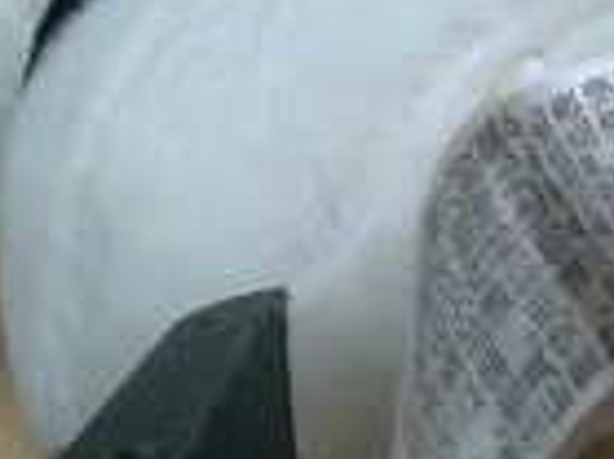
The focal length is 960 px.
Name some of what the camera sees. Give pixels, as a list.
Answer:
- panda [284, 103]

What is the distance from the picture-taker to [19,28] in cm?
20.9

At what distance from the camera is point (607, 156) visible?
4.17 inches

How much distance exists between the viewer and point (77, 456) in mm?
72

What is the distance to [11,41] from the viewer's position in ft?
0.694

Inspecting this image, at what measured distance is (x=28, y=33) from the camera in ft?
0.683

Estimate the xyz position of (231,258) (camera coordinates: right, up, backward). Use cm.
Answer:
(-1.0, -0.4, -14.4)

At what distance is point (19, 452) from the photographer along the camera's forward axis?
9.55 inches

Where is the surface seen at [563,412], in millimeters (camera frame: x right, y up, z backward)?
(32, -23, -114)

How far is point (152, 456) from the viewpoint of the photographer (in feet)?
0.232

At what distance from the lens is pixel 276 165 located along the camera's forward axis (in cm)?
14.2
